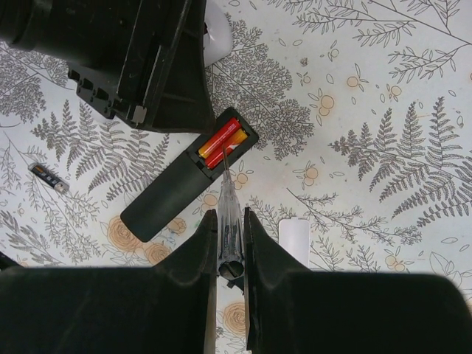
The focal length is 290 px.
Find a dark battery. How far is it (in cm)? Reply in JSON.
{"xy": [53, 181], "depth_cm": 28.5}
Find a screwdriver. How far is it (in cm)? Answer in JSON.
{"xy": [230, 265], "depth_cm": 11.4}
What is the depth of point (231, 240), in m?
0.122
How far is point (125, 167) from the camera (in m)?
0.277
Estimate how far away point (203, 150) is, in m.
0.247
